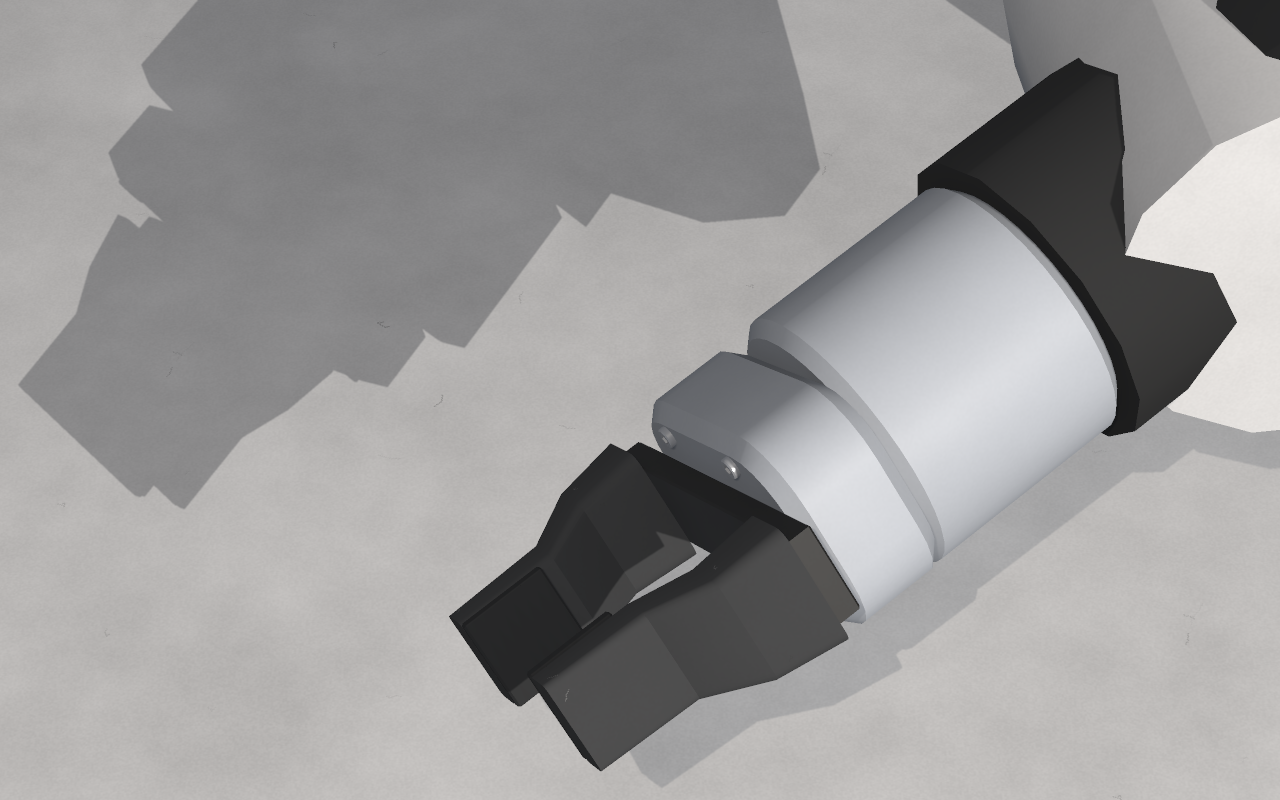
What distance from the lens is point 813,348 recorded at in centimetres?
63.9

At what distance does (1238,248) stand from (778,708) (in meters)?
0.193

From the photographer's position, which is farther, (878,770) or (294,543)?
(294,543)

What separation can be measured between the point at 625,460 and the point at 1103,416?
4.11 inches

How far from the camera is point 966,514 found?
648 millimetres

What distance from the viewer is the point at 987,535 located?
818 millimetres

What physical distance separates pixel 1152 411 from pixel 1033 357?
0.131 feet

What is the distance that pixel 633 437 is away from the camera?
33.30 inches

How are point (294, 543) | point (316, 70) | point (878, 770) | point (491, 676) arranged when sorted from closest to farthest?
point (491, 676) → point (878, 770) → point (294, 543) → point (316, 70)

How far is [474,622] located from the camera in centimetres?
66.0

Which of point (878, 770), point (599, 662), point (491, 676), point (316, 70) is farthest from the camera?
point (316, 70)

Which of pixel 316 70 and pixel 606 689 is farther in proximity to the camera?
pixel 316 70

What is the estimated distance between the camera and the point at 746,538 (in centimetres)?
61.6

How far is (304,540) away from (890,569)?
23.3cm

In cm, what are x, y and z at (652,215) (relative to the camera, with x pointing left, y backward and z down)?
(-0.4, -91.2, -5.4)

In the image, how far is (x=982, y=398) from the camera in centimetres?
63.8

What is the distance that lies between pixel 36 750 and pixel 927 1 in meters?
0.386

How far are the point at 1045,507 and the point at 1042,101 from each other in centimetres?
18.6

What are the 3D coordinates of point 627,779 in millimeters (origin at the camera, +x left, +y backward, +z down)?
(3, -761, 93)

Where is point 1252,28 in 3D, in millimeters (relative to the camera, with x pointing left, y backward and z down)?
(-126, -638, -76)

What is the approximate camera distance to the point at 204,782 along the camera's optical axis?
762mm

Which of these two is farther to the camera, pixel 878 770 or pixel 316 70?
pixel 316 70

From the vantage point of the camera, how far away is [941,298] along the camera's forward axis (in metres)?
0.641
